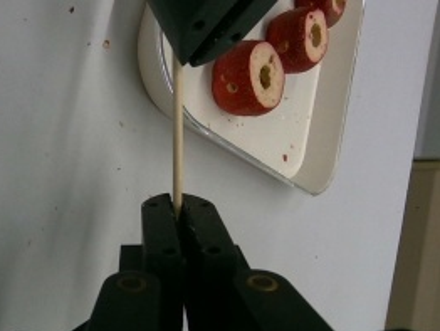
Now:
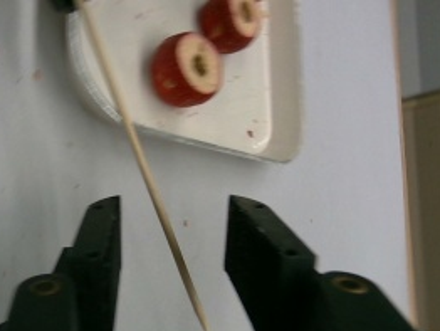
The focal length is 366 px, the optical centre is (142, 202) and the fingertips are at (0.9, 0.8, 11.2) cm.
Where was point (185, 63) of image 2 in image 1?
[255, 70]
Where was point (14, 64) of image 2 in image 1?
[88, 26]
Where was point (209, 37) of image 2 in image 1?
[277, 52]
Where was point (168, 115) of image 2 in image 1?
[219, 119]
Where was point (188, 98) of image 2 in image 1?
[245, 107]
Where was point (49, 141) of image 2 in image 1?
[103, 115]
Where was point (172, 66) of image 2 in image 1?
[241, 70]
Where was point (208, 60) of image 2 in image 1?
[272, 73]
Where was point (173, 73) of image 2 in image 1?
[239, 78]
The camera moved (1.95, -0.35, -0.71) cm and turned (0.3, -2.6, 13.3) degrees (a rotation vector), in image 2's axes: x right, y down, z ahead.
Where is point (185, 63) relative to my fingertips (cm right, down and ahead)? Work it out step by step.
Same point in image 1: (255, 70)
Lens distortion: small
Without the rotation = (255, 70) rotated by (-0.3, 2.6, -13.3) degrees = (239, 46)
Parallax in x = 239 - 185 = 54 px
Pixels from centre = 239 - 142 = 97 px
Depth = (focal length · move right - pixels from centre · move ahead) / parallax = (366 · 1.95 - 97 · (-0.71)) / 54 = (713.7 - (-68.87)) / 54 = 782.57 / 54 = 14.5 cm
Right of the camera = (x - centre x) · depth / focal length = (185 - 142) · 14.5 / 366 = 1.7 cm
Down from the camera = (y - centre y) · depth / focal length = (63 - 202) · 14.5 / 366 = -5.5 cm
From the fingertips = (right, down, depth) - fingertips = (1.7, -5.5, 14.5) - (0.9, 0.8, 11.2) = (0.8, -6.3, 3.3) cm
Between the fingers? no
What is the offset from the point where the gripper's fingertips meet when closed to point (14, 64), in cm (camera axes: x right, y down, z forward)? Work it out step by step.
Same point in image 1: (88, 26)
Lens distortion: small
Without the rotation = (88, 26) rotated by (-0.3, 2.6, -13.3) degrees = (67, 45)
Parallax in x = 67 - 14 = 53 px
Pixels from centre = 67 - 142 = -75 px
Depth = (focal length · move right - pixels from centre · move ahead) / parallax = (366 · 1.95 - (-75) · (-0.71)) / 53 = (713.7 - 53.25) / 53 = 660.45 / 53 = 12.5 cm
Right of the camera = (x - centre x) · depth / focal length = (14 - 142) · 12.5 / 366 = -4.4 cm
Down from the camera = (y - centre y) · depth / focal length = (64 - 202) · 12.5 / 366 = -4.7 cm
From the fingertips = (right, down, depth) - fingertips = (-4.4, -4.7, 12.5) - (0.9, 0.8, 11.2) = (-5.3, -5.5, 1.3) cm
Between the fingers? no
